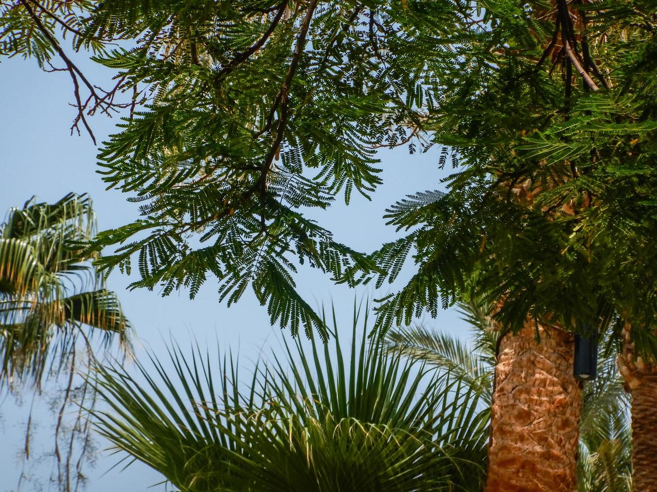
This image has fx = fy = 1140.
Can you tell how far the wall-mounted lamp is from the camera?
~4.73 meters
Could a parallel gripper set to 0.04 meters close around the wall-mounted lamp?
no
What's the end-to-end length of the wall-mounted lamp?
~0.23 meters
